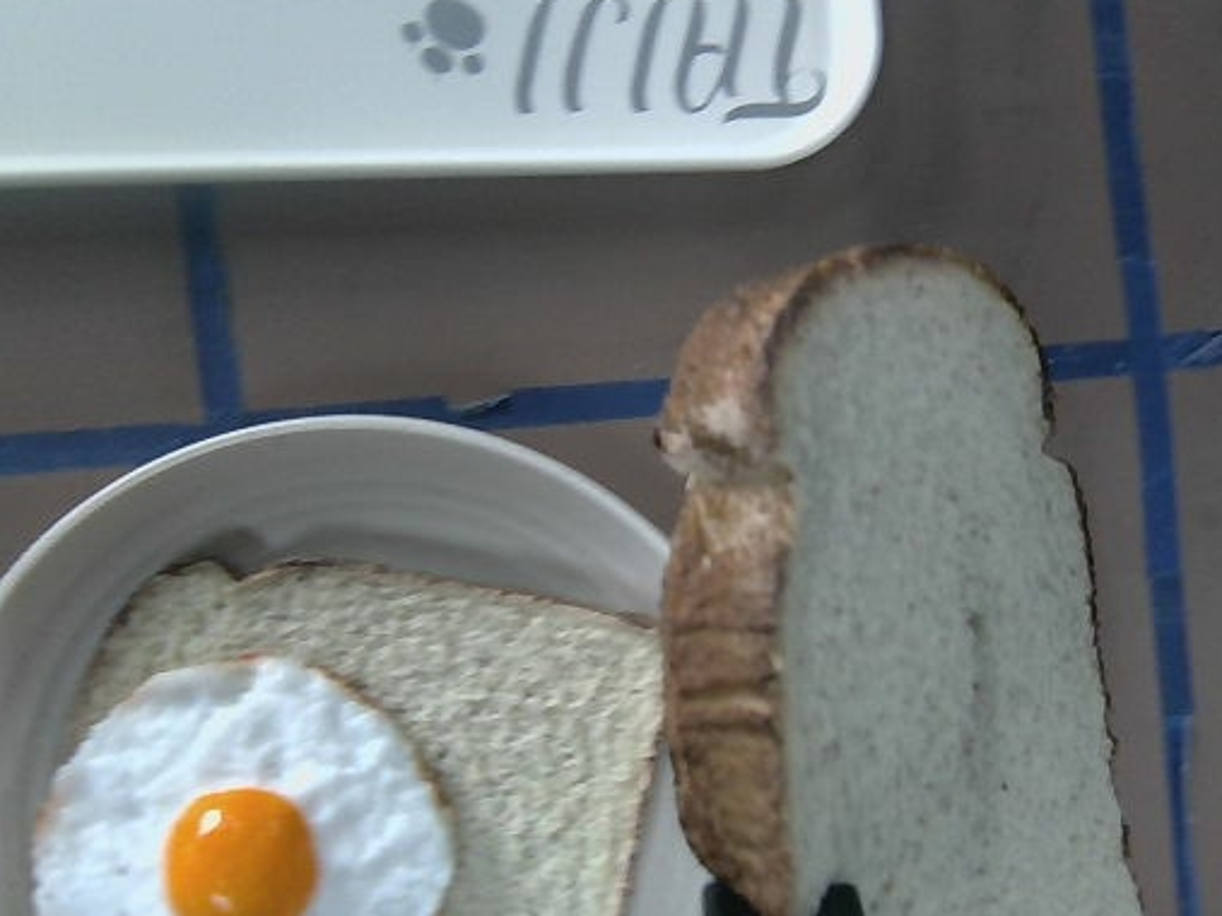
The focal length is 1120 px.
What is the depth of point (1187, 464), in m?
0.314
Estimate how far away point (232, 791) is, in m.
0.256
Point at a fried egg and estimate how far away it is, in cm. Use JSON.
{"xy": [244, 849], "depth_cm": 25.2}
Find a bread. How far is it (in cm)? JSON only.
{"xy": [888, 693], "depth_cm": 16.2}
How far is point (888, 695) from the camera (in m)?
0.162
